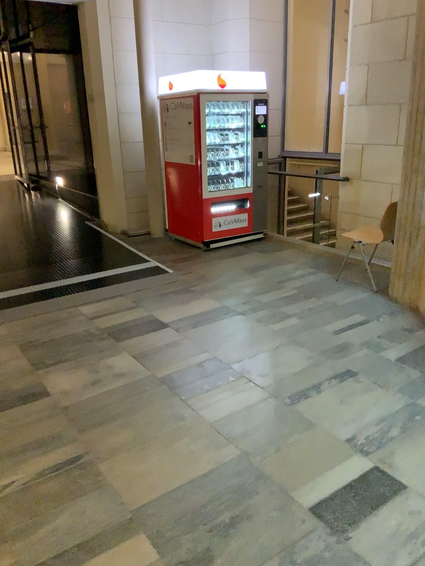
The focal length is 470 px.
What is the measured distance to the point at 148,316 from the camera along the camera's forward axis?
3.95 meters

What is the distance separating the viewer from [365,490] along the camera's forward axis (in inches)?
80.4

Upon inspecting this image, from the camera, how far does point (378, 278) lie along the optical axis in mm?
4559

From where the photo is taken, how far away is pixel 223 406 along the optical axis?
2684 mm

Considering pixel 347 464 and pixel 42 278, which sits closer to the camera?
pixel 347 464

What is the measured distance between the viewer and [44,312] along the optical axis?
4.08 metres

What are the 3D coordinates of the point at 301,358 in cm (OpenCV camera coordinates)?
(61, 55, 319)

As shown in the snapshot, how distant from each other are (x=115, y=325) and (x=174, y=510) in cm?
202

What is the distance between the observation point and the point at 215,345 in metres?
3.43

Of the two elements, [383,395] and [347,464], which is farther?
[383,395]

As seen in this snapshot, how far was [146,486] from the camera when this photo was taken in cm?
211

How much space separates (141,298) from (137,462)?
2.20 metres

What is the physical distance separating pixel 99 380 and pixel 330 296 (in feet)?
7.28

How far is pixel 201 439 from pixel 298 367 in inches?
37.2

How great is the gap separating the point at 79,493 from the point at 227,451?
71cm

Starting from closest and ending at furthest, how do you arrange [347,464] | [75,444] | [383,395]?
[347,464]
[75,444]
[383,395]

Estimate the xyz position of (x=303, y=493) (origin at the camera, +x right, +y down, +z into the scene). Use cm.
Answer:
(40, 94, 204)

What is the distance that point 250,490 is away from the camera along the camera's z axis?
2.06 m

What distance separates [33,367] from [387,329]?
257 centimetres

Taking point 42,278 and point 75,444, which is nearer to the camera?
point 75,444

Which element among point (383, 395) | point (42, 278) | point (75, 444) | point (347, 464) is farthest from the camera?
point (42, 278)

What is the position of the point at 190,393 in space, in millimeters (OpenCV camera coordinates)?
(-127, 702, 2828)

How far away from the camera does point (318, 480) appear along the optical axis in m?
2.11
